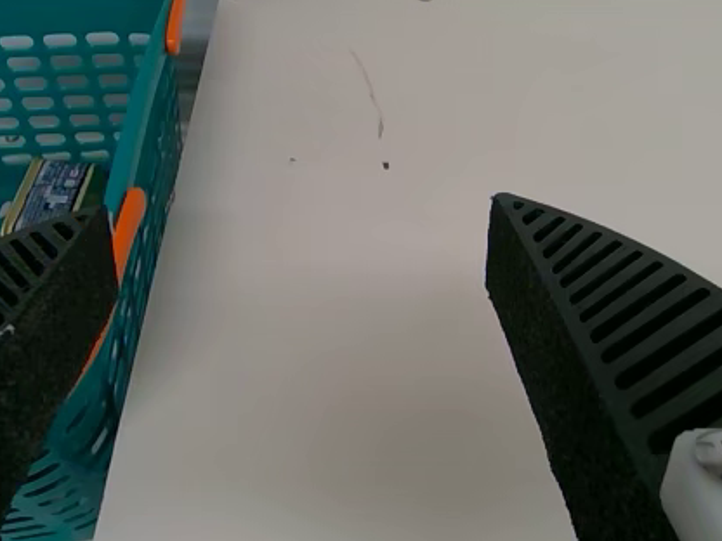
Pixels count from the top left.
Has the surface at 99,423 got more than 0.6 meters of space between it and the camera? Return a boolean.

False

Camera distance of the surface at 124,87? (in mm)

535 millimeters.

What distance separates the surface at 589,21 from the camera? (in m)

0.527 meters.

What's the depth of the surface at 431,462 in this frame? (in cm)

31.1 centimeters.

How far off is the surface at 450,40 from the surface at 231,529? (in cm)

37.8 centimeters.

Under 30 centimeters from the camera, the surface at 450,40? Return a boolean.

False

